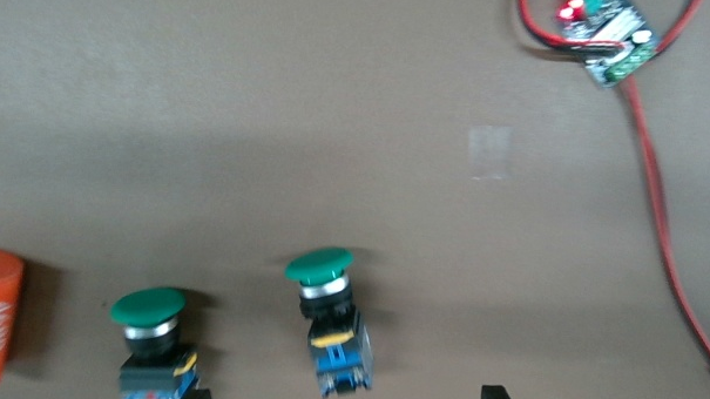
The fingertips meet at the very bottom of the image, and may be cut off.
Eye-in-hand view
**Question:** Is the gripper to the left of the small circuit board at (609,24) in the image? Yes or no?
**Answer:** yes

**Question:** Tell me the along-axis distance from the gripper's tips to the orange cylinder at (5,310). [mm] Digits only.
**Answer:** 95

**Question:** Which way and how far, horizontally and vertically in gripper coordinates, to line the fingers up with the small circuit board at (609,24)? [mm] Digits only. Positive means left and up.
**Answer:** [-131, 161]

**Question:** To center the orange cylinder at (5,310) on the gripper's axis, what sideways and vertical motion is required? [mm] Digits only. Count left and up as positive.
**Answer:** [204, 5]

